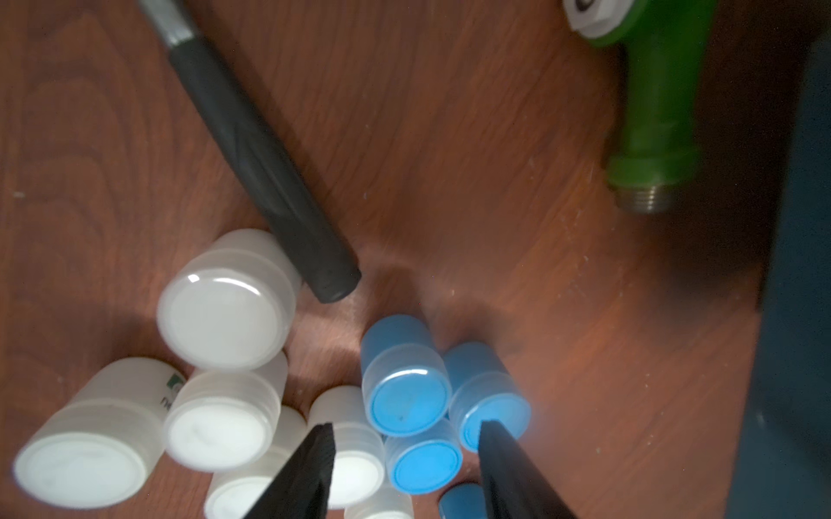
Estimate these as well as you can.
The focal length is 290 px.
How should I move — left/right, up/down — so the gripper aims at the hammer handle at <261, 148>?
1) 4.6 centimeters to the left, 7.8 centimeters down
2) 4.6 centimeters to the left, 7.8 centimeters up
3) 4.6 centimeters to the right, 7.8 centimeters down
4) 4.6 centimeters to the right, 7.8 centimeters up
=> 2)
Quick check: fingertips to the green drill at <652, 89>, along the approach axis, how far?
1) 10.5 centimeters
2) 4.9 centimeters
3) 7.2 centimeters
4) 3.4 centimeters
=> 2)
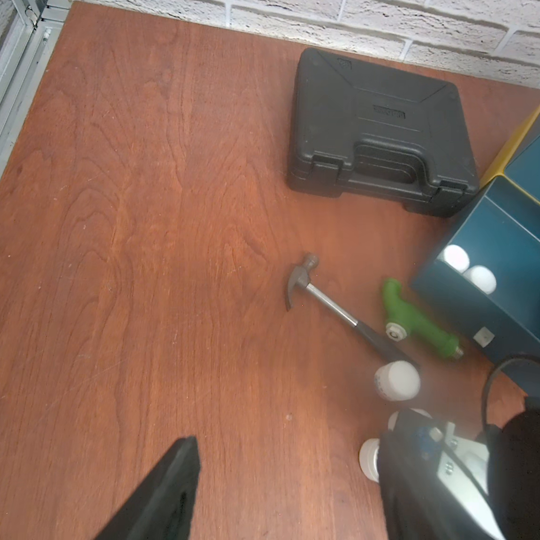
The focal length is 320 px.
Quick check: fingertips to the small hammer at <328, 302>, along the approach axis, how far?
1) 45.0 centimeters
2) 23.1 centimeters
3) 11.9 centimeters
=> 2)
